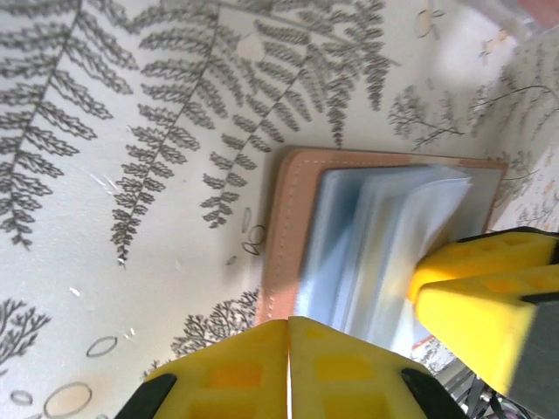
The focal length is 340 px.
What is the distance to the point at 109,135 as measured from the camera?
0.06 meters

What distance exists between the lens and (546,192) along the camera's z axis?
10.99 inches

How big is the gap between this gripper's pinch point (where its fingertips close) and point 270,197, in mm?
38

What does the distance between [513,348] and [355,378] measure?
7.6cm

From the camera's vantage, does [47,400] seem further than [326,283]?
No

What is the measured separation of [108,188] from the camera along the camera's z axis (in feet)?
0.22

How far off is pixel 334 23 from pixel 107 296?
0.09 meters

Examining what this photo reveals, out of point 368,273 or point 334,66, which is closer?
point 334,66

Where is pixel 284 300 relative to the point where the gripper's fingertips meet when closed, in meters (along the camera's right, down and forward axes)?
(-0.001, -0.007, 0.008)

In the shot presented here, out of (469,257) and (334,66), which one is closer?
(334,66)

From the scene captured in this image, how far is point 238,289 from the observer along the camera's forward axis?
3.84 inches

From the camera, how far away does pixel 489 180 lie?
0.18m

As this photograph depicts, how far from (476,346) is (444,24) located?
11.5 cm

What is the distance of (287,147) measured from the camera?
0.09 metres

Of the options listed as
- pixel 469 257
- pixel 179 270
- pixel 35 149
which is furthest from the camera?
pixel 469 257

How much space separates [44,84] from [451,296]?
13.6 centimetres

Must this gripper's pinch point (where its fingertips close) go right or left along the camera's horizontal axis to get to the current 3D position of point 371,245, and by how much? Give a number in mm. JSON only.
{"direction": "right", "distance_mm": 26}

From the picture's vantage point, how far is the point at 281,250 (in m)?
0.10

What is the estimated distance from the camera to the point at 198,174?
78 mm

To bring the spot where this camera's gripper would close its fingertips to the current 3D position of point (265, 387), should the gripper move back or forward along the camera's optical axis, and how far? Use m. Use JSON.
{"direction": "back", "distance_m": 0.035}

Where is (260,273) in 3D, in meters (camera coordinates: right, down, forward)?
(-0.006, 0.019, 0.101)

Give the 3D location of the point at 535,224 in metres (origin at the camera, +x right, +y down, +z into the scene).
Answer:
(0.221, 0.013, 0.293)

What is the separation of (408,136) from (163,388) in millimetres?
112

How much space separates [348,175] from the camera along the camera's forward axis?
100 mm

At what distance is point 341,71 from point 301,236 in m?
0.05

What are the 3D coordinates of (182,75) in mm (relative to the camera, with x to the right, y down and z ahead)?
(-20, -27, 69)

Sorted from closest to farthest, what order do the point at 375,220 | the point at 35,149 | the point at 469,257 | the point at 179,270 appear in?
the point at 35,149
the point at 179,270
the point at 375,220
the point at 469,257
